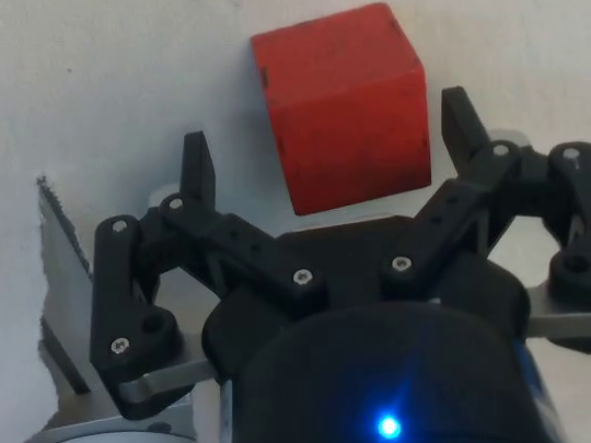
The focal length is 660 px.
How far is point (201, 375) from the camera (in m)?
0.15
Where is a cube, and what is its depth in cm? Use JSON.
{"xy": [345, 101], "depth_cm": 20.5}
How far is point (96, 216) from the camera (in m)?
0.29
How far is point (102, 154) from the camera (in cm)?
27.1
